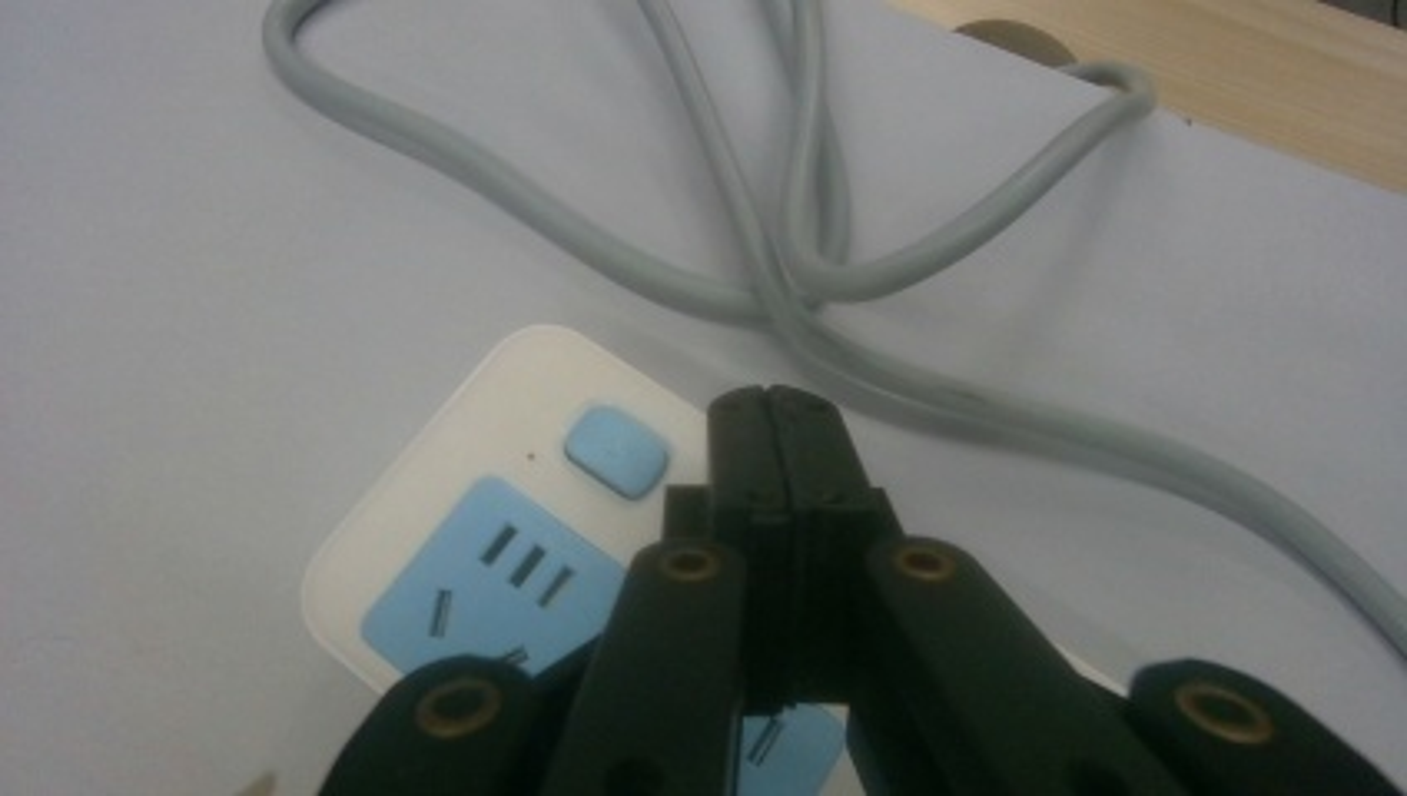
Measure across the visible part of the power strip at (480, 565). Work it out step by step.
Real size ≈ 6.9 cm
Edge pixels: (376, 687), (642, 377)
Size in pixels = √((642 − 376)² + (687 − 377)²) = 408 px
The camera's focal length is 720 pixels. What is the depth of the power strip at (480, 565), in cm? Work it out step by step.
Distance = focal length × real size / size in pixels = 720 × 6.9 / 408 = 12.2 cm
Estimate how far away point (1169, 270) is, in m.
0.184
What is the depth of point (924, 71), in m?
0.206
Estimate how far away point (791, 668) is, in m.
0.080
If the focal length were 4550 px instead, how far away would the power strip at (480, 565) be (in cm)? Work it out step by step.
Distance = focal length × real size / size in pixels = 4550 × 6.9 / 408 = 76.9 cm
